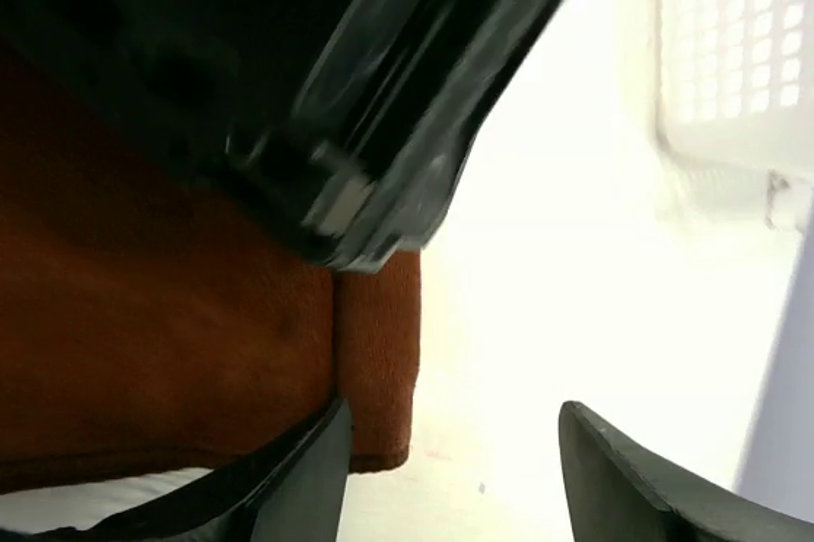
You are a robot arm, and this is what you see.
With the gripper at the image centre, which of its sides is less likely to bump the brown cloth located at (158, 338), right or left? Right
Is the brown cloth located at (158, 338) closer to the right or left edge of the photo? Left
